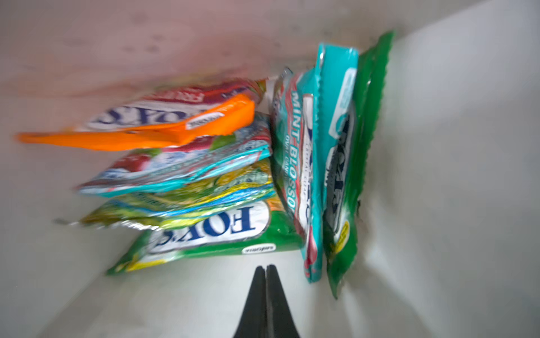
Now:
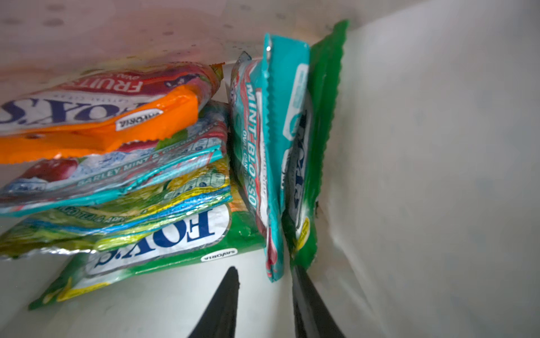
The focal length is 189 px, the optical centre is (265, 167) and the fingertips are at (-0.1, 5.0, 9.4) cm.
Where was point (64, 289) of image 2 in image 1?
[131, 262]
